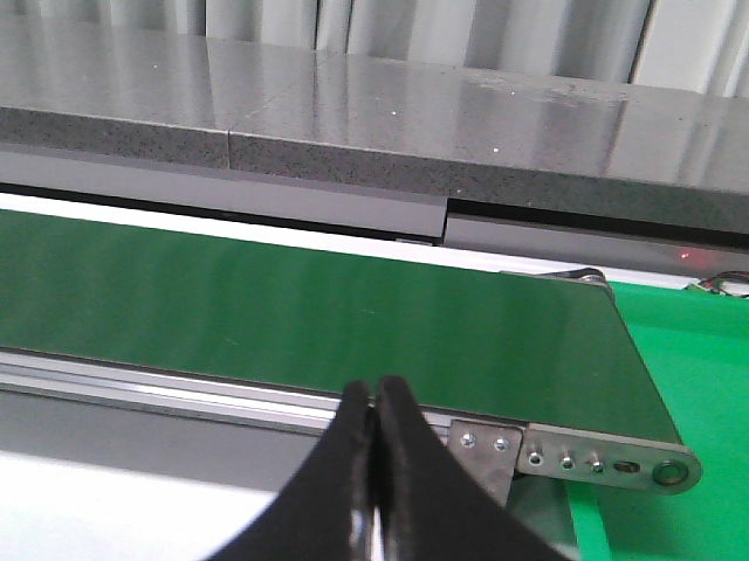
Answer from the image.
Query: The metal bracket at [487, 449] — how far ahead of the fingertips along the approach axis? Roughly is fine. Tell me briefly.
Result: Around 13 cm to go.
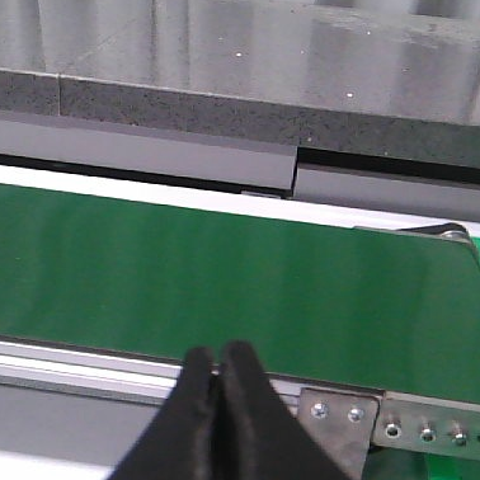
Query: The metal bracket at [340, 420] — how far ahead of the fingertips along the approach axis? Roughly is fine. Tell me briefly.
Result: Around 13 cm to go.
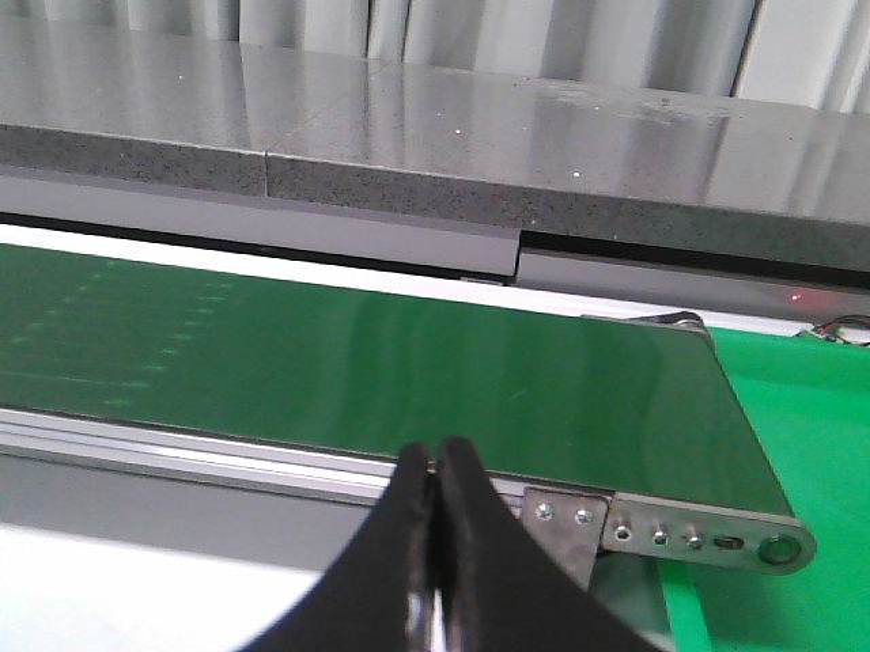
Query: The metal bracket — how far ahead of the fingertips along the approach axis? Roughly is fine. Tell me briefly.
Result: Around 13 cm to go.
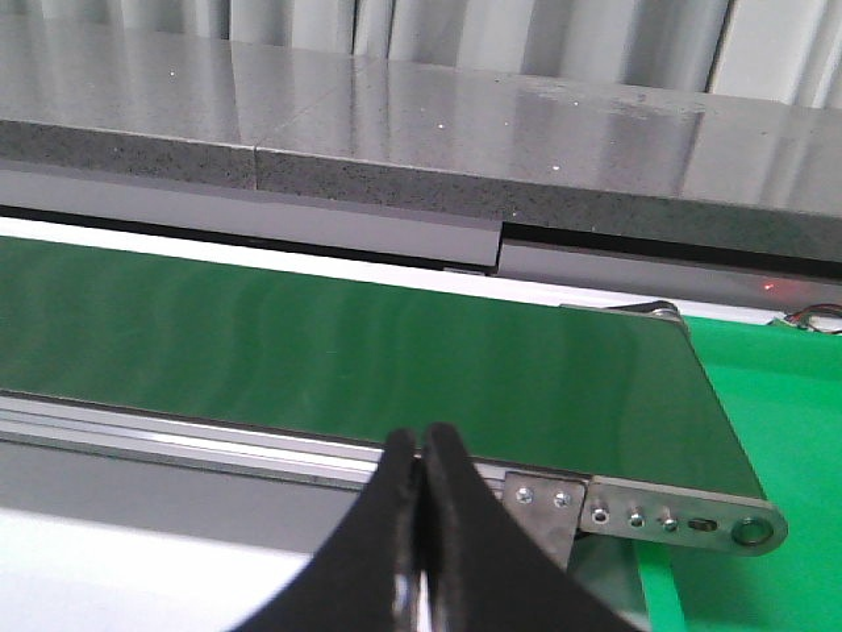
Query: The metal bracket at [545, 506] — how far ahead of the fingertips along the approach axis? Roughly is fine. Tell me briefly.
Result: Around 13 cm to go.
